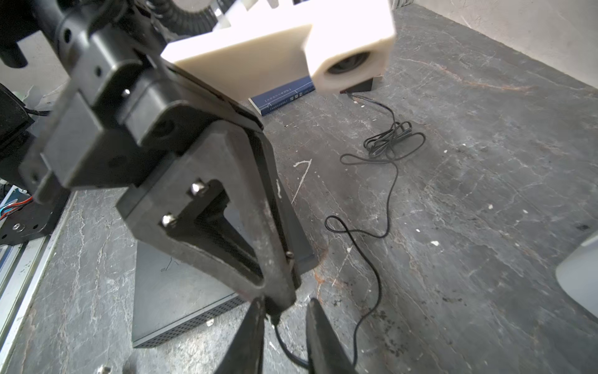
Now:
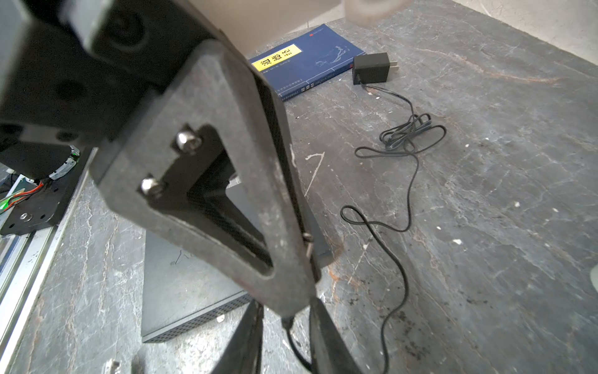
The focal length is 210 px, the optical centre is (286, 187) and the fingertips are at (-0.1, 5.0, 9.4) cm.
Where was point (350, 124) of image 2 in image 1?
[337, 131]
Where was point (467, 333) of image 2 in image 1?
[442, 330]
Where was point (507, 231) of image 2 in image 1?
[481, 232]
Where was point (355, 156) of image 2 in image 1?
[340, 163]
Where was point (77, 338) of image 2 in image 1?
[69, 346]
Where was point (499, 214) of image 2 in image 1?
[474, 216]
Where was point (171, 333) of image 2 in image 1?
[161, 337]
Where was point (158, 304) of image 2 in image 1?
[148, 310]
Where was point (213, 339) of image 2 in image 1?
[202, 343]
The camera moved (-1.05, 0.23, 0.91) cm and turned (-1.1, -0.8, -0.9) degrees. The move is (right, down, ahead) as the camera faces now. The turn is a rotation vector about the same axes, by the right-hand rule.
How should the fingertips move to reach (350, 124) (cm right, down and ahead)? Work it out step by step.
Same point in image 1: (337, 131)
Lens distortion: small
Corrected for the turn = (337, 131) rotated by (1.1, 0.8, 0.9) degrees = (341, 127)
Disparity in x = 341 - 350 = -9 px, too small to triangulate
Depth: about 28.2 cm
Right of the camera: about 8.7 cm
Down from the camera: about -8.0 cm
Offset = (right, down, depth) - fingertips = (8.7, -8.0, 28.2) - (-0.1, 5.0, 9.4) = (8.8, -13.0, 18.8) cm
Between the fingers? no
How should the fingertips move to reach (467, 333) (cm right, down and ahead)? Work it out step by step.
Same point in image 1: (442, 330)
Lens distortion: small
Corrected for the turn = (442, 330) rotated by (1.1, 0.8, 0.9) degrees = (442, 328)
Disparity in x = 442 - 467 = -25 px
Pixels from centre = 442 - 286 = 156 px
Depth = (focal length * move right - pixels from centre * move ahead) / disparity = (210 * (-1.05) - 156 * 0.91) / (-25) = (-220.5 - 141.96) / (-25) = -362.46 / (-25) = 14.5 cm
Right of the camera: about 12.6 cm
Down from the camera: about 9.5 cm
Offset = (right, down, depth) - fingertips = (12.6, 9.5, 14.5) - (-0.1, 5.0, 9.4) = (12.7, 4.5, 5.1) cm
Between the fingers? no
